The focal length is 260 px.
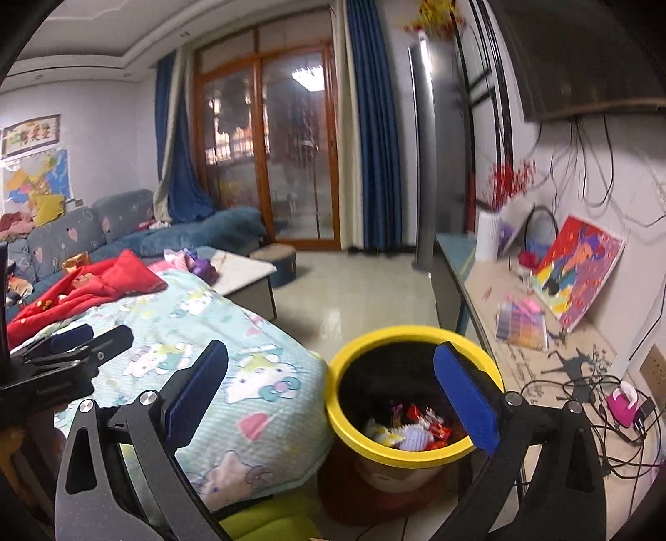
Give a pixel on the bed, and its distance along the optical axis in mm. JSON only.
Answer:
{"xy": [258, 358], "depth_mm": 324}

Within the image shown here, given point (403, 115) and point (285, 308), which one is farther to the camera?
point (403, 115)

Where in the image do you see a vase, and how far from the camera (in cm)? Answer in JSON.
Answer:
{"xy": [489, 233], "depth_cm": 86.8}

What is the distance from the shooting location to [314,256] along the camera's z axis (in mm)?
2374

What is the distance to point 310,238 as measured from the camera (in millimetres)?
2658

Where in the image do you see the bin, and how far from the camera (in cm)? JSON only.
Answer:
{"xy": [410, 333], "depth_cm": 44.4}

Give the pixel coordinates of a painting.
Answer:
(583,271)

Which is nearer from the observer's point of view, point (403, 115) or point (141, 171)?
point (403, 115)

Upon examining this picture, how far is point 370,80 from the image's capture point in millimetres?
1601

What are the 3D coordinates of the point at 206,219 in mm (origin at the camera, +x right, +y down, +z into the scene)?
(-1099, -476, 2035)

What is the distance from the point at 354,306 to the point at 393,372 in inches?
42.66

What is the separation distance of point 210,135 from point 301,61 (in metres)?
1.331

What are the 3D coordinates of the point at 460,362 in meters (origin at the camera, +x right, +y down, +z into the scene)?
(0.052, 0.036, 0.089)

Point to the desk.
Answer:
(541,375)

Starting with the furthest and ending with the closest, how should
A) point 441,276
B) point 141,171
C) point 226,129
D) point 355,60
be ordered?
point 141,171
point 226,129
point 355,60
point 441,276

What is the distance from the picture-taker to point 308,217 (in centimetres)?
261.2

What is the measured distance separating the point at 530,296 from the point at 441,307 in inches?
18.93

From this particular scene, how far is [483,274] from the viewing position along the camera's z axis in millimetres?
816

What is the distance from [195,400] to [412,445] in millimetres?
450

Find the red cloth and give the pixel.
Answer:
(104,283)

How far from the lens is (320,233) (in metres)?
2.643

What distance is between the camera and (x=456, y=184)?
160.3cm

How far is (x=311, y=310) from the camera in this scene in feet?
5.019
